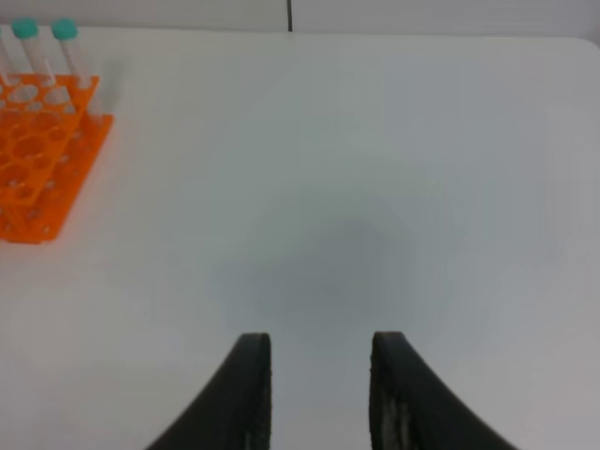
### depth from camera for pixel 375,428
110 mm

### For my depth test, please say which of the bare white table at 376,187 and pixel 558,92 is the farther object.
pixel 558,92

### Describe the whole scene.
Two dark gripper fingers reach in from the bottom edge over a mostly empty, pale grey-white surface. At the upper left, partly cut off by the edge of the photo, is an orange holder with round holes and some clear tubes with teal caps. A dark seam runs across the top of the surface.

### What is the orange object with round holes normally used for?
It is a rack normally used to hold tubes upright.

### how much behind pixel 63,359 is pixel 132,242
66 mm

### What's the camera's distance to pixel 190,289?
417 mm

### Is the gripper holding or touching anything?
No, nothing.

